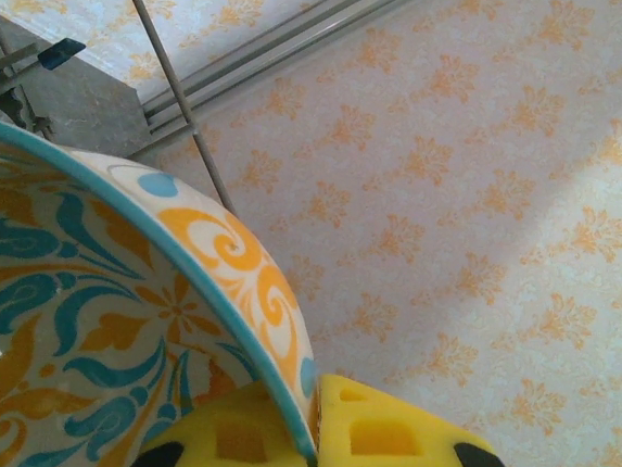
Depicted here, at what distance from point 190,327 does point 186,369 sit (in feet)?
0.05

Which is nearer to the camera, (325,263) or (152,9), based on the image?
(152,9)

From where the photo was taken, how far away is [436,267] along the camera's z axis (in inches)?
18.38

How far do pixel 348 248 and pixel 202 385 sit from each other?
36.9 centimetres

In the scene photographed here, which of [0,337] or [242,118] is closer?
[0,337]

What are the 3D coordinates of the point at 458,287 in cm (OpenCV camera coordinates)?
(16.1, 5.9, 45.9)

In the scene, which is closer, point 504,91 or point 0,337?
point 0,337

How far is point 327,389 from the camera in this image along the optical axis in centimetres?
8.2

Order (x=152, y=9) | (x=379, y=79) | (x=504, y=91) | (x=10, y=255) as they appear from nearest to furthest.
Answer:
(x=10, y=255) → (x=152, y=9) → (x=504, y=91) → (x=379, y=79)

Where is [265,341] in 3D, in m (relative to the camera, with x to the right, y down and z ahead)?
(-0.007, 0.016, 0.063)

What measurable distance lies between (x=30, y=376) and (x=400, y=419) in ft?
0.39

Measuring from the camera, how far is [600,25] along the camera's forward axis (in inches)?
16.97

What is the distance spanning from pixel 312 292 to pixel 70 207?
0.40 m

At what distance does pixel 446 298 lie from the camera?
1.518ft

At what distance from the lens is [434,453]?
0.06 metres

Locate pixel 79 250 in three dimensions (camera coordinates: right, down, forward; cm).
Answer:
(-6.9, 0.5, 12.7)

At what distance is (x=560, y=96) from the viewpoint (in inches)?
17.28

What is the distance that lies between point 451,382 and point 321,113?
1.120 ft

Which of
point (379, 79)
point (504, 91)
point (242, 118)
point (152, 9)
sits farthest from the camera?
point (242, 118)

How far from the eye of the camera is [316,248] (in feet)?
1.66

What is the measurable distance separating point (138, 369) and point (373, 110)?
0.42 metres

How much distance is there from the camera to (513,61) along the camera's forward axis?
0.45 m

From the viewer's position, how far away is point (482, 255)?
1.490 ft
